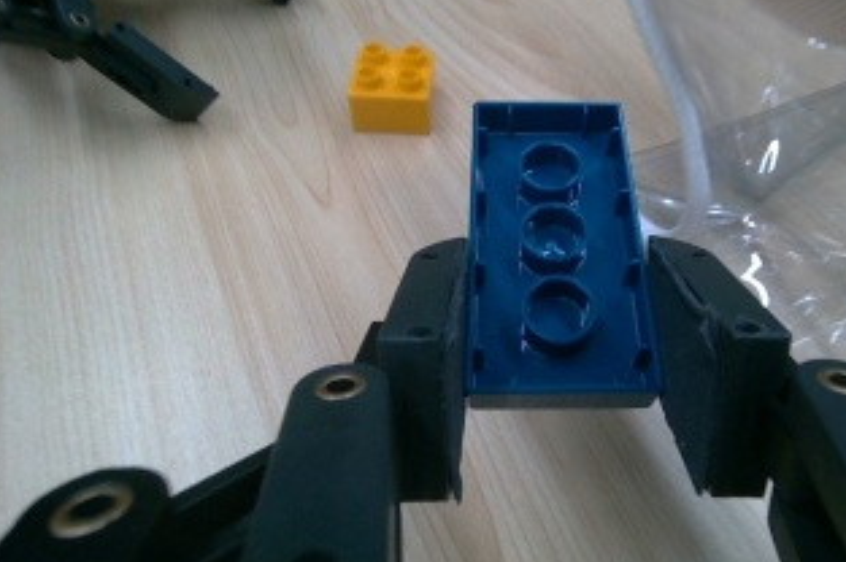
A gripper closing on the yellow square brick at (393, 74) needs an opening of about 3 cm.
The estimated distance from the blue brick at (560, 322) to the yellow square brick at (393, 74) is 17 cm.
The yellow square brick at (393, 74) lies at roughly 24 cm from the camera.
